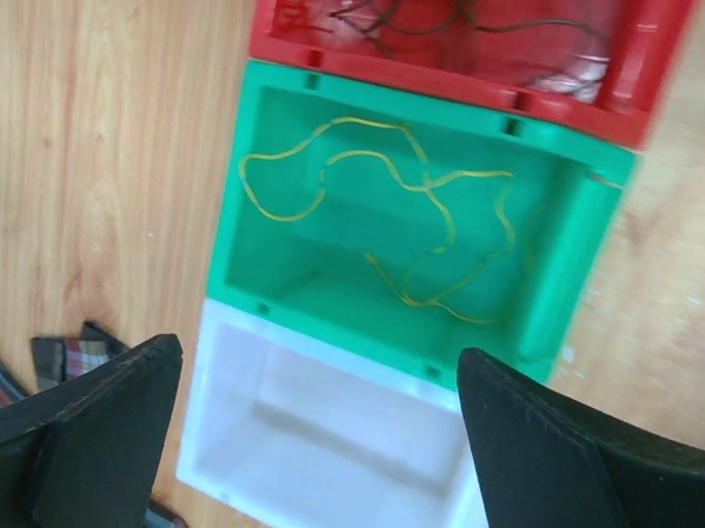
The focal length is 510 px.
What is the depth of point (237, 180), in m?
0.248
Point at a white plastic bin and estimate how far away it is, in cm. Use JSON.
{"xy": [318, 460], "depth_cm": 34.1}
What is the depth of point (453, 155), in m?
0.283
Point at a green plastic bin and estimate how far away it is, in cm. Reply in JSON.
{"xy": [565, 260], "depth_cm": 23.5}
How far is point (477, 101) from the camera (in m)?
0.203
